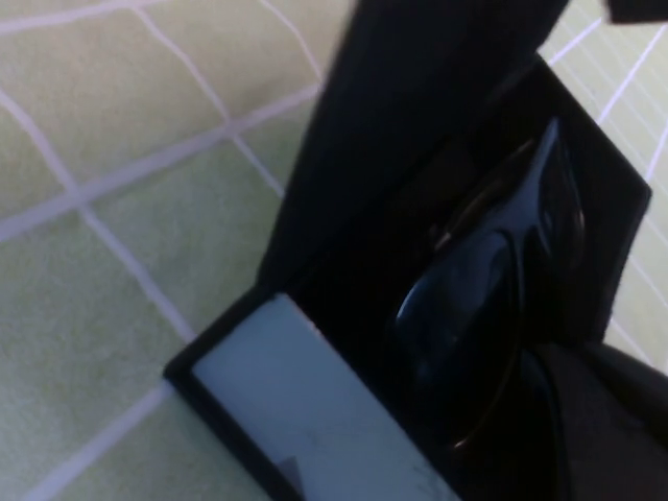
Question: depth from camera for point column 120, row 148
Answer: 13.3cm

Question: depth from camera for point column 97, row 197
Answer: 12.5cm

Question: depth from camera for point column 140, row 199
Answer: 13.1cm

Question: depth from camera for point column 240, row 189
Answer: 15.1cm

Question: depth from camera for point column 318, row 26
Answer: 20.4cm

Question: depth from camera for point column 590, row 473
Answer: 7.3cm

